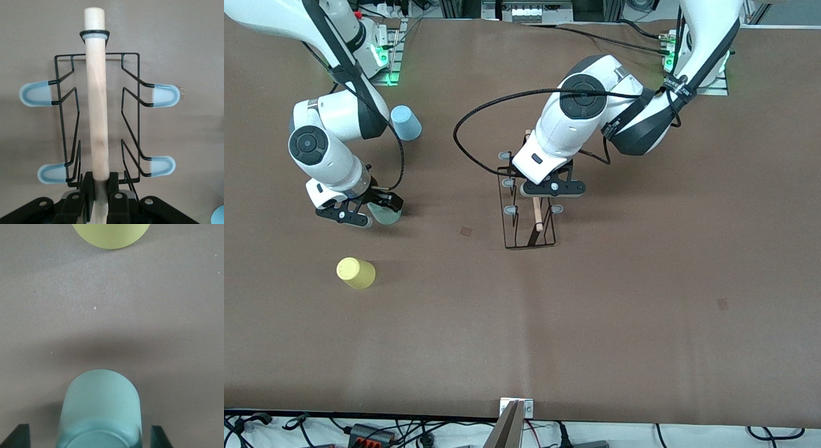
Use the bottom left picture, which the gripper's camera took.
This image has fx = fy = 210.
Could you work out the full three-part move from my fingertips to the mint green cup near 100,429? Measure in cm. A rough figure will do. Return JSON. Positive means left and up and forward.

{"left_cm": -1, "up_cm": 2, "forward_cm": -4}

